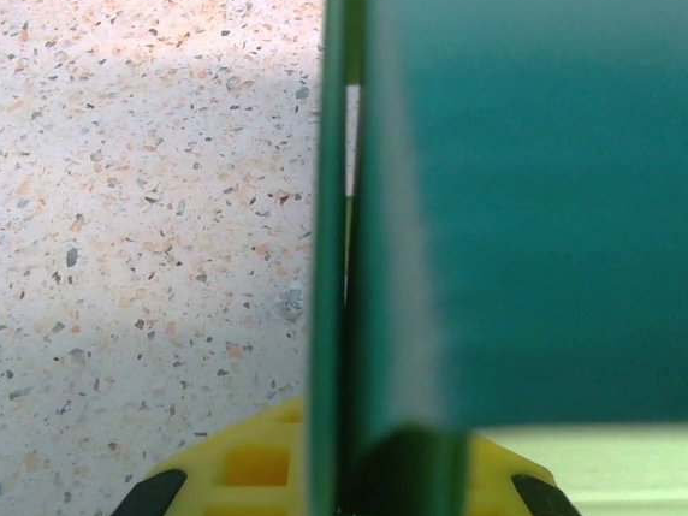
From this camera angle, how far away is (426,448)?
70 millimetres

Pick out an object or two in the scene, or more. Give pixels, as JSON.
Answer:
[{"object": "doubled green wall", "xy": [535, 203]}]

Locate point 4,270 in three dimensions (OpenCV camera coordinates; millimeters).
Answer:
(-95, 3, 129)

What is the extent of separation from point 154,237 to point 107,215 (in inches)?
0.65

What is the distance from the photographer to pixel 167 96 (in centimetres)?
15.2

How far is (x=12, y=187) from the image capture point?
0.139 m

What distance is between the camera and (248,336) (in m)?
0.122

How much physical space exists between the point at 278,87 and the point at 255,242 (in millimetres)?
56

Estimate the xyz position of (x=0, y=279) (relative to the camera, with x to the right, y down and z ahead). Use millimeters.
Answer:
(-95, 6, 128)

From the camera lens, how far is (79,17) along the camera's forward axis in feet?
0.543

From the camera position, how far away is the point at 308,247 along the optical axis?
0.431 feet

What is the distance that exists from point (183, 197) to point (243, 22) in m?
0.072

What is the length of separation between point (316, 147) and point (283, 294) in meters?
0.048

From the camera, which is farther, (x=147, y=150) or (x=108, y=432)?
(x=147, y=150)

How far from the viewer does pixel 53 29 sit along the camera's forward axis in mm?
164

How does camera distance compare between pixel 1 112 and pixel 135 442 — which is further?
pixel 1 112

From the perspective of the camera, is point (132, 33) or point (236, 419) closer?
point (236, 419)

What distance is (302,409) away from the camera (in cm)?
8.2
